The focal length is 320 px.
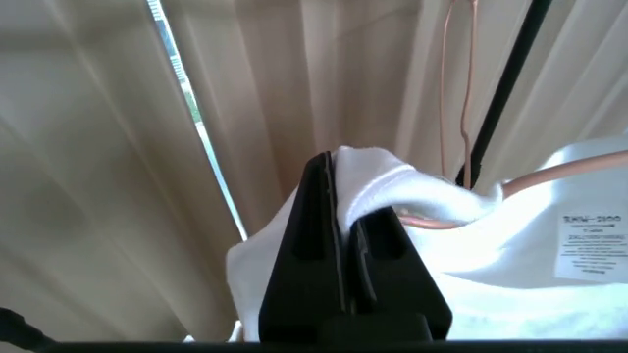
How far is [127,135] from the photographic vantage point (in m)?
0.516

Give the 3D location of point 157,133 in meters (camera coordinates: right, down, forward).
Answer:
(-0.252, -0.070, 0.524)

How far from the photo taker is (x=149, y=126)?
1.683 feet

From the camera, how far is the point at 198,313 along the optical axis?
950mm

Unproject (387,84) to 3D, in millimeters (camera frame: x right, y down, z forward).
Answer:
(147, -176, 612)

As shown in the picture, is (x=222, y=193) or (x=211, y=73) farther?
(x=222, y=193)

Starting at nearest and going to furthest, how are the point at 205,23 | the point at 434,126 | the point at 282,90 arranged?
the point at 205,23 → the point at 282,90 → the point at 434,126

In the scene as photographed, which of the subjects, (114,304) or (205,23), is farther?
(114,304)

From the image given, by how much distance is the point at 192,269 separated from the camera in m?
0.811

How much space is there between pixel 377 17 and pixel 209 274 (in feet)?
2.418

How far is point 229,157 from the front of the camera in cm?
57.4

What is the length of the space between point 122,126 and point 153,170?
10.1cm

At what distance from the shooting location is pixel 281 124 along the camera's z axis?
0.598 meters

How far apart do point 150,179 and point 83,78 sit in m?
0.216

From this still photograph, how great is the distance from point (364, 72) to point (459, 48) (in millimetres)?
198

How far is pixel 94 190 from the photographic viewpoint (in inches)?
21.11

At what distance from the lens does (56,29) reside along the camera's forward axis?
0.376 meters

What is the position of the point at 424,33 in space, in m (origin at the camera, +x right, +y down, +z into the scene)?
(0.201, -0.252, 0.561)

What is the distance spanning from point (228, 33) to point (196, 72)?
70 millimetres

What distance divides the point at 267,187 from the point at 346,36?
0.345m

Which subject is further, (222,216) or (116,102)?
(222,216)

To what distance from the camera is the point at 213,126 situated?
20.63 inches

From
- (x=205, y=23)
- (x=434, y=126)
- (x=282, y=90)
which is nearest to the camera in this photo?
(x=205, y=23)
